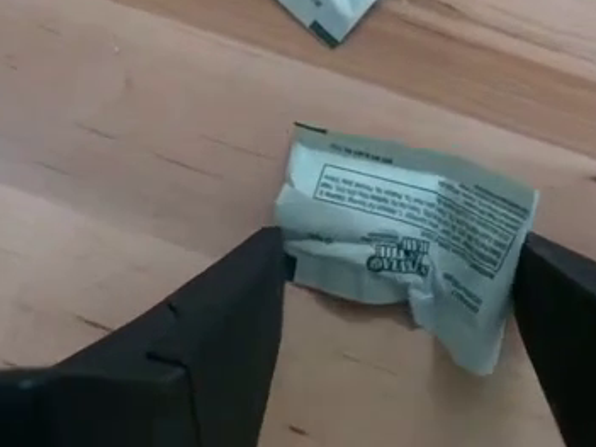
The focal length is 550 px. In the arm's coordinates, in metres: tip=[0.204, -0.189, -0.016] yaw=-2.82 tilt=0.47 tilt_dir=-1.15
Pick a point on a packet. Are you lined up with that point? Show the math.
Packet: pixel (404, 223)
Where the gripper would land: (405, 250)
Offset right in the picture ~ 0.000 m
Offset up in the picture ~ 0.005 m
Picture right, in the arm's axes = (cos(yaw), sin(yaw)) = (cos(-2.82), sin(-2.82)) = (-0.949, -0.316)
Picture up, in the arm's axes = (-sin(yaw), cos(yaw)) = (0.316, -0.949)
Move = offset right * picture right + offset up * picture up = 0.000 * (-0.949, -0.316) + 0.005 * (0.316, -0.949) = (0.002, -0.005) m
Target = tip + move = (0.204, -0.189) + (0.002, -0.005) = (0.206, -0.194) m
Length of the move = sqrt(0.002**2 + (-0.005)**2) = 0.005 m
Lined up (within 0.02 m)? 0.005 < 0.02, so yes
